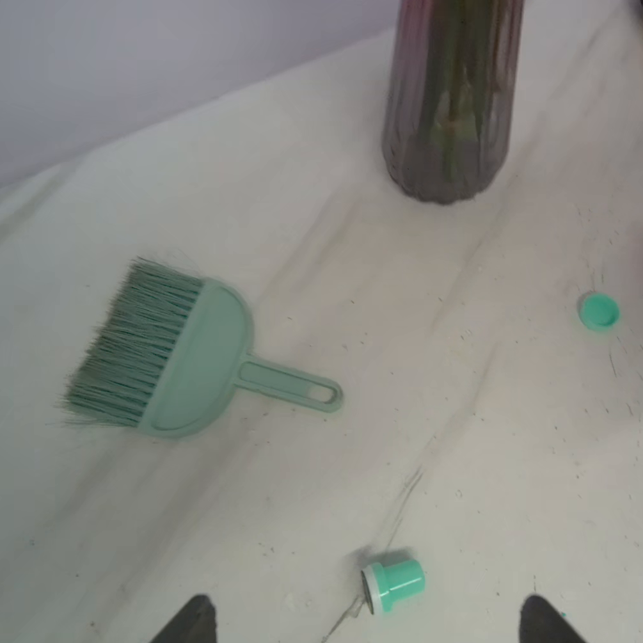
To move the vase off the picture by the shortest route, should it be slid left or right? right
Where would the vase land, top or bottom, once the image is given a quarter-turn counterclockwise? top
